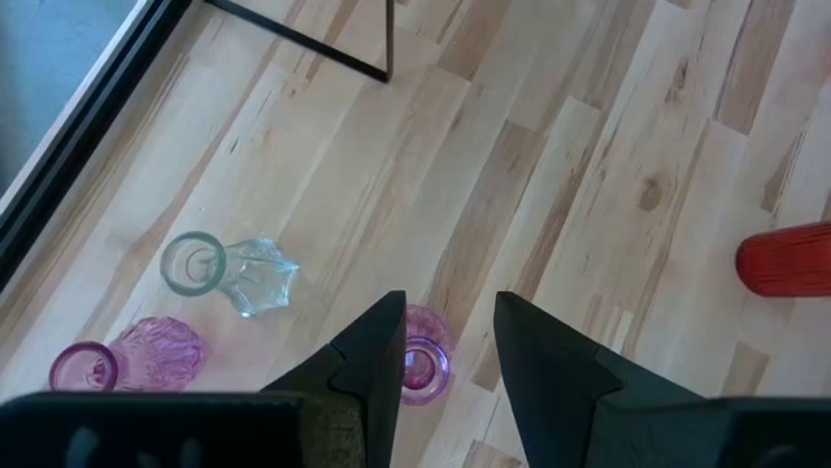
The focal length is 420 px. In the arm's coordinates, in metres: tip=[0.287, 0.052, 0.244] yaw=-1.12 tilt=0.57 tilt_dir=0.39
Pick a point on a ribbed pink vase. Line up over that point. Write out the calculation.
Ribbed pink vase: pixel (151, 362)
Spot straight below the gripper: (421, 324)
Gap right in the picture ≈ -0.186 m
Gap up in the picture ≈ -0.026 m
Picture right, in the arm's axes = (cos(yaw), sin(yaw)) = (cos(-1.12), sin(-1.12)) = (0.436, -0.900)
Picture up, in the arm's axes = (-sin(yaw), cos(yaw)) = (0.900, 0.436)
Move = gap right × picture right + gap up × picture up = -0.186 × (0.436, -0.900) + (-0.026) × (0.900, 0.436) = (-0.104, 0.156) m
Target = tip + move = (0.287, 0.052) + (-0.104, 0.156) = (0.183, 0.208) m
Distance to move = √((-0.104)² + 0.156²) = 0.187 m
Lined up before moving (within 0.02 m)? 0.187 ≥ 0.02, so no
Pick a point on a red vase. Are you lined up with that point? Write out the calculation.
Red vase: pixel (783, 258)
Spot straight below the gripper: (421, 324)
Gap right in the picture ≈ 0.292 m
Gap up in the picture ≈ 0.050 m
Picture right, in the arm's axes = (cos(yaw), sin(yaw)) = (cos(-1.12), sin(-1.12)) = (0.436, -0.900)
Picture up, in the arm's axes = (-sin(yaw), cos(yaw)) = (0.900, 0.436)
Move = gap right × picture right + gap up × picture up = 0.292 × (0.436, -0.900) + 0.050 × (0.900, 0.436) = (0.172, -0.241) m
Target = tip + move = (0.287, 0.052) + (0.172, -0.241) = (0.459, -0.189) m
Distance to move = √(0.172² + (-0.241)²) = 0.296 m
Lined up (within 0.02 m)? 0.296 ≥ 0.02, so no
